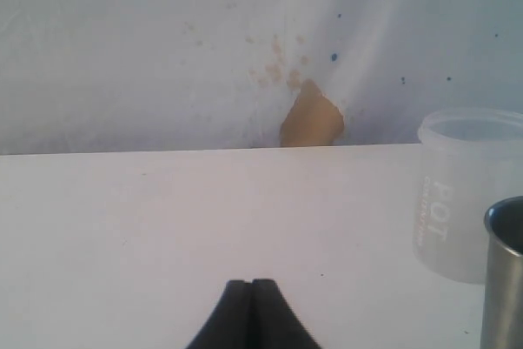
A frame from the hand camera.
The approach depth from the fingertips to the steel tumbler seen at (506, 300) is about 13 centimeters.
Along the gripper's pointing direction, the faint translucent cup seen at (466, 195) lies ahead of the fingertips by 24 centimeters.
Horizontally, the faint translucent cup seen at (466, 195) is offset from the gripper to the right.
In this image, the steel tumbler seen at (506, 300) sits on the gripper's right.
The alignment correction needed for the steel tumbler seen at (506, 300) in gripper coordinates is 16 centimeters to the right and 9 centimeters down.
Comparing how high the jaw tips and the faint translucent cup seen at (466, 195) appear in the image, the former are lower.
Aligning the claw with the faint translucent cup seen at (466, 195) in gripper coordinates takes 19 centimeters to the right and 6 centimeters down.
